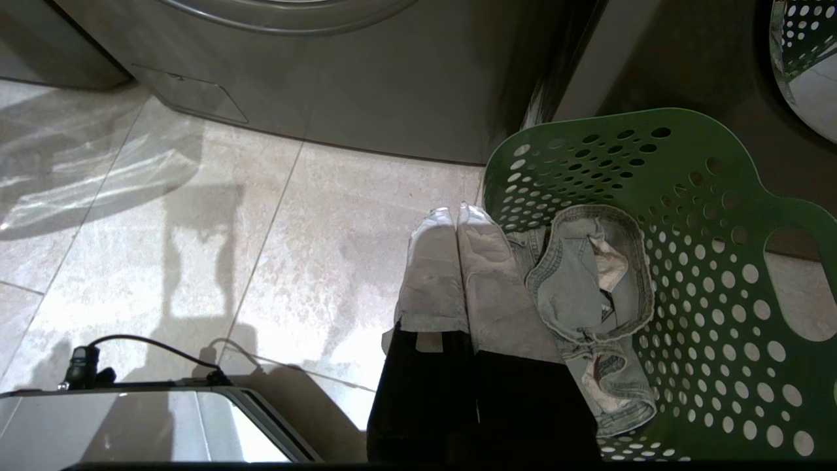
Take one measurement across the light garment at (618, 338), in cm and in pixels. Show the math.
True size ≈ 31.3 cm
Opposite edges: (561, 211), (653, 415)
Size in pixels = sqrt((653 - 561)^2 + (415 - 211)^2) = 224 px
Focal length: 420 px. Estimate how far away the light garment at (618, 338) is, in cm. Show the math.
Distance from the camera = focal length * true size / size in pixels = 420 * 31.3 / 224 = 58.7 cm
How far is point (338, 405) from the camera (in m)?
0.65
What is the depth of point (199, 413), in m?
0.42
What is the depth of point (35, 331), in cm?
69.1
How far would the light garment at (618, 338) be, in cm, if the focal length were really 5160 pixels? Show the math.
Distance from the camera = focal length * true size / size in pixels = 5160 * 31.3 / 224 = 721.0 cm
